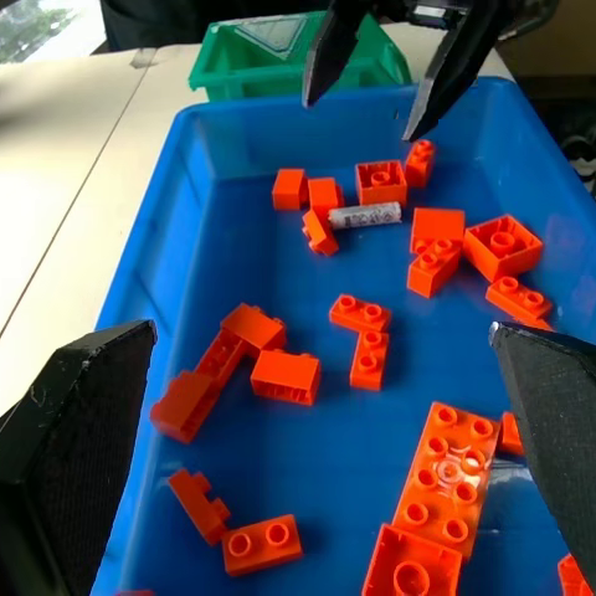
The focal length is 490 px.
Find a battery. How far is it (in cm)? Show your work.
Location: (365, 216)
Edges: (328, 219), (401, 212)
Span in pixels = sqrt((401 - 328)^2 + (219 - 212)^2) = 73 px
True span: about 4.4 cm
Depth = focal length * true span / span in pixels = 490 * 4.4 / 73 = 29.5 cm
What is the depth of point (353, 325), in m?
0.25
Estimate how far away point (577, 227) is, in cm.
22.2
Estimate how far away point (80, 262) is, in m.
0.31
